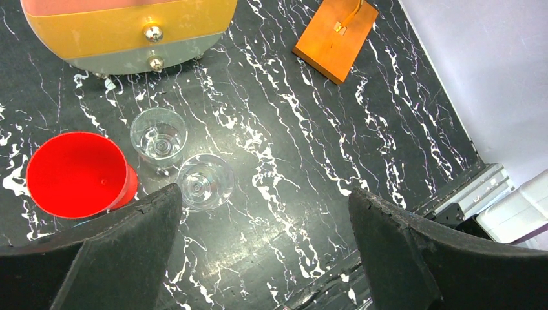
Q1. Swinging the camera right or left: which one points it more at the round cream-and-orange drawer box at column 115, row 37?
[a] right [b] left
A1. [b] left

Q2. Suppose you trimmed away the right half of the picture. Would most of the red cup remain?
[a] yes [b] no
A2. [a] yes

